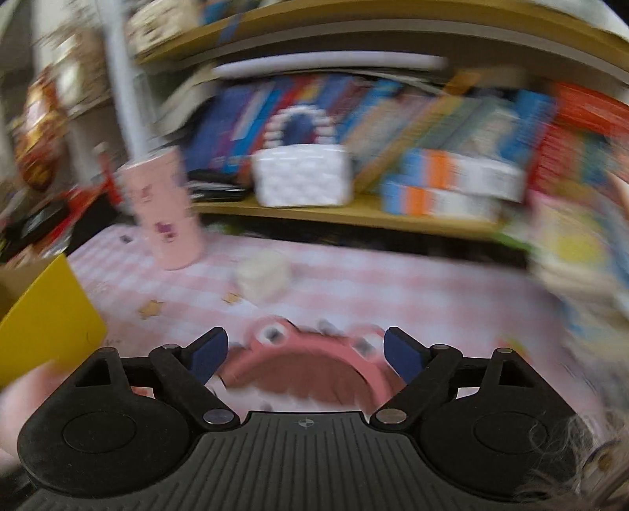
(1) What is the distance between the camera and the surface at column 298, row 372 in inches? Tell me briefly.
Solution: 9.4 inches, roughly.
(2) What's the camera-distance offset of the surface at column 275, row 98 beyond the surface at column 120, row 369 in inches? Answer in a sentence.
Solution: That's about 12.9 inches.
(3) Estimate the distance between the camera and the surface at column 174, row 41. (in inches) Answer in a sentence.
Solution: I'd say 12.2 inches.
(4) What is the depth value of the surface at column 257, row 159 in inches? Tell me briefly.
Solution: Close to 15.2 inches.
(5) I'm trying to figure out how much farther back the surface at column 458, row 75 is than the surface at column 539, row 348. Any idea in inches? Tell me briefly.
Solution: Around 3.3 inches, I think.
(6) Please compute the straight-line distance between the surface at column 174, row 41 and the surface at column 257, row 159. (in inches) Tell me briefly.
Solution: 9.2 inches
